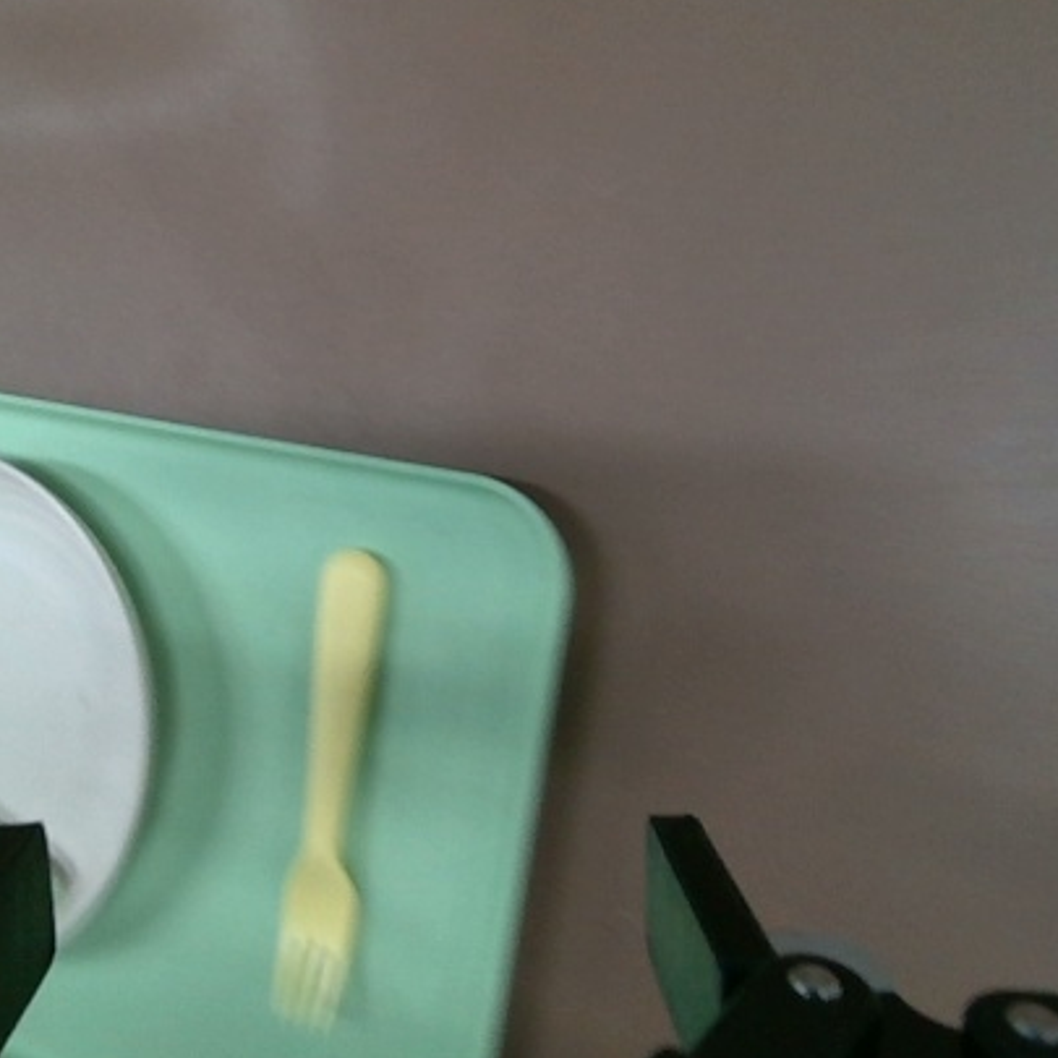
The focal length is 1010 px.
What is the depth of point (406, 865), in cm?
33.8
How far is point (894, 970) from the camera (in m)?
0.28
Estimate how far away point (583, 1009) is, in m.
0.32
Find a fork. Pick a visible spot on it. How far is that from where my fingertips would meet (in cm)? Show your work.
Where the fingertips would meet: at (350, 834), depth ~ 16.4 cm
Fork: at (335, 751), depth ~ 34.7 cm
Forward = object depth - fingertip depth = 34.7 - 16.4 = 18.3 cm
Right of the fingertips ~ -1.7 cm
Down from the fingertips ~ 3.8 cm
Distance = sqrt(forward**2 + right**2 + down**2) = sqrt(18.3**2 + (-1.7)**2 + 3.8**2) = 18.8 cm
